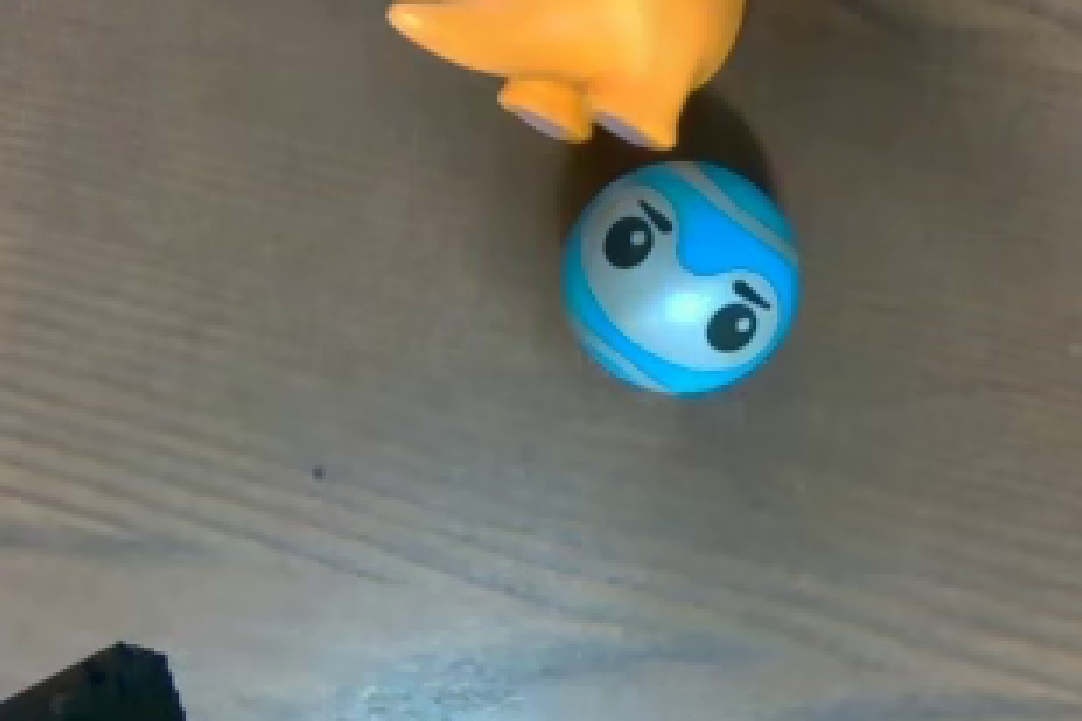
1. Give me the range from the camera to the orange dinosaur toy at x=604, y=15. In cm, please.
26.8
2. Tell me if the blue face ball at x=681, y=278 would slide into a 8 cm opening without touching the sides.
Yes.
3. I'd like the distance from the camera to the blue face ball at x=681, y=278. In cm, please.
25.9
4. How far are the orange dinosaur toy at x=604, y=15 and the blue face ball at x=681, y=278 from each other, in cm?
6.5
